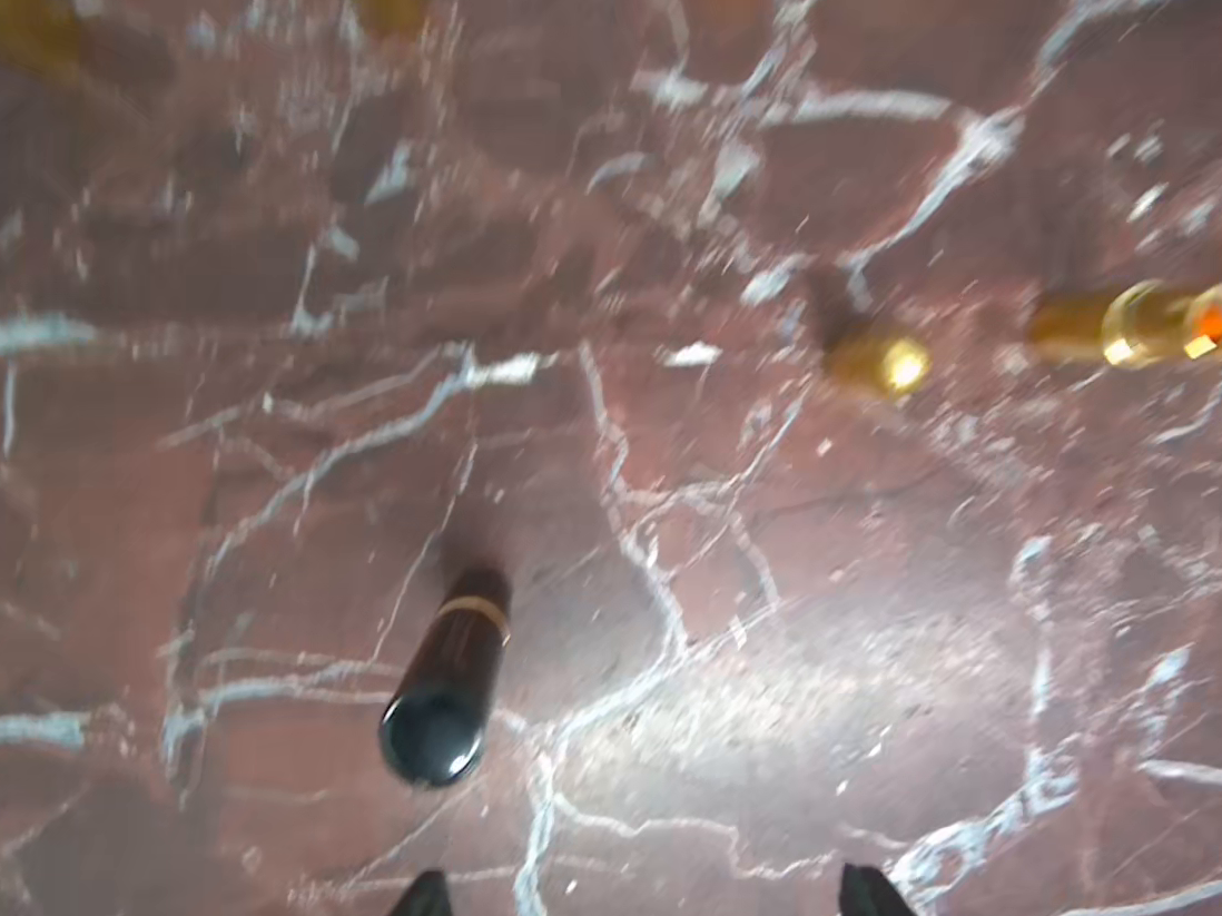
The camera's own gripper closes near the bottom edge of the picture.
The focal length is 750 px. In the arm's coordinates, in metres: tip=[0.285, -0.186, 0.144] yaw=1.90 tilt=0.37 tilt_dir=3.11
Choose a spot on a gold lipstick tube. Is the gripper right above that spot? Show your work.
Gold lipstick tube: at (1150, 324)
Going straight down, the gripper lands at: (589, 602)
Offset right in the picture ≈ 0.136 m
Offset up in the picture ≈ 0.074 m
Picture right, in the arm's axes = (cos(yaw), sin(yaw)) = (cos(1.90), sin(1.90)) = (-0.323, 0.946)
Picture up, in the arm's axes = (-sin(yaw), cos(yaw)) = (-0.946, -0.323)
Move = offset right × picture right + offset up × picture up = 0.136 × (-0.323, 0.946) + 0.074 × (-0.946, -0.323) = (-0.114, 0.105) m
Target = tip + move = (0.285, -0.186) + (-0.114, 0.105) = (0.171, -0.081) m
Distance to move = √((-0.114)² + 0.105²) = 0.155 m
Lined up (within 0.02 m)? 0.155 ≥ 0.02, so no
